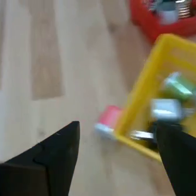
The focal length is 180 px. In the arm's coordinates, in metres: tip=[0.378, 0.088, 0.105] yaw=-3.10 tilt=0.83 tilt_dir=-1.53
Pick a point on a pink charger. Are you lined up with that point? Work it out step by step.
Pink charger: pixel (108, 121)
Going straight down, the gripper lands at: (109, 159)
Error right in the image ~ -0.002 m
Error up in the image ~ 0.038 m
Image right, in the arm's axes = (cos(yaw), sin(yaw)) = (cos(-3.10), sin(-3.10)) = (-0.999, -0.042)
Image up, in the arm's axes = (-sin(yaw), cos(yaw)) = (0.042, -0.999)
Move = error right * image right + error up * image up = -0.002 * (-0.999, -0.042) + 0.038 * (0.042, -0.999) = (0.004, -0.038) m
Goal = tip + move = (0.378, 0.088) + (0.004, -0.038) = (0.382, 0.050) m
Length of the move = sqrt(0.004**2 + (-0.038)**2) = 0.038 m
Lined up (within 0.02 m)? 0.038 >= 0.02, so no
